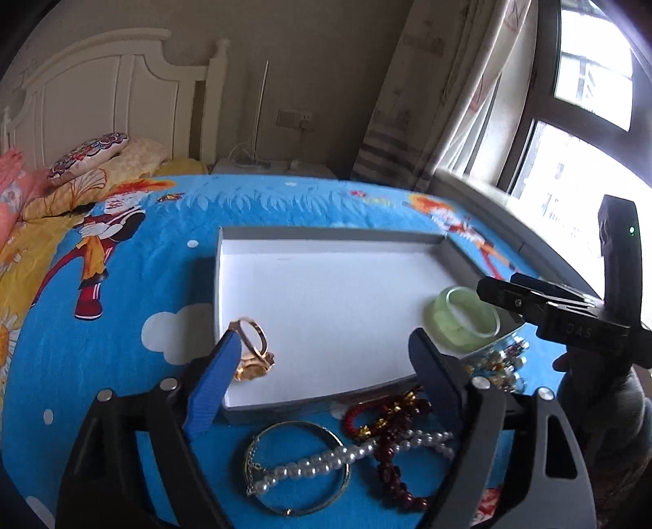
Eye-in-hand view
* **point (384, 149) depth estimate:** 86.3 centimetres.
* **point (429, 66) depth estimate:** 64.6 centimetres.
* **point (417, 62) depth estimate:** 66.0 centimetres.
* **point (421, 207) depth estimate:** 49.5 centimetres.
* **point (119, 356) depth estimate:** 12.7 centimetres.
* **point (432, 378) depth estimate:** 8.3 centimetres.
